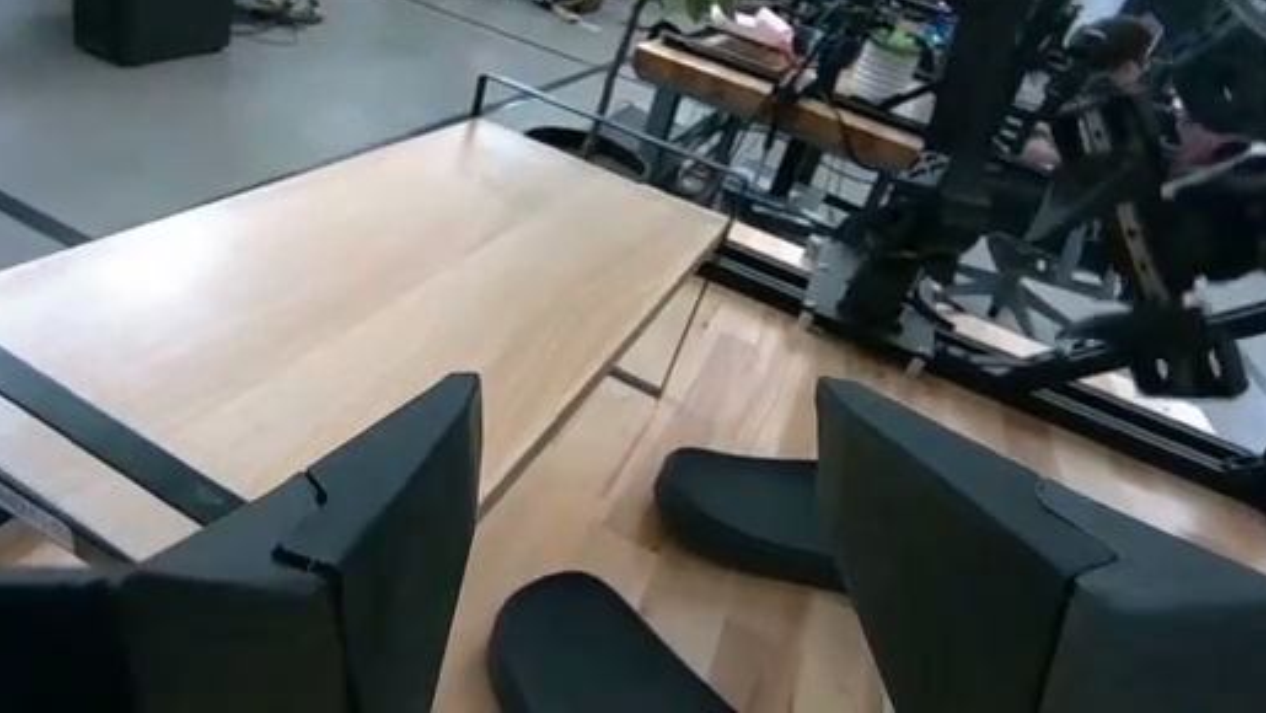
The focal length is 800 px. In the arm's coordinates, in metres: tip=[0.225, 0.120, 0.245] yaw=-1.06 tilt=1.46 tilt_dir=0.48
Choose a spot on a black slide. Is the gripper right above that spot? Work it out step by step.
Black slide: pixel (733, 500)
Going straight down, the gripper lands: below the picture
Offset right in the picture ≈ 0.142 m
Offset up in the picture ≈ 0.282 m
Picture right, in the arm's axes = (cos(yaw), sin(yaw)) = (cos(-1.06), sin(-1.06)) = (0.489, -0.872)
Picture up, in the arm's axes = (-sin(yaw), cos(yaw)) = (0.872, 0.489)
Move = offset right · picture right + offset up · picture up = 0.142 · (0.489, -0.872) + 0.282 · (0.872, 0.489) = (0.315, 0.014) m
Target = tip + move = (0.225, 0.120) + (0.315, 0.014) = (0.540, 0.134) m
Length of the move = √(0.315² + 0.014²) = 0.315 m
Lined up (within 0.02 m)? 0.315 ≥ 0.02, so no
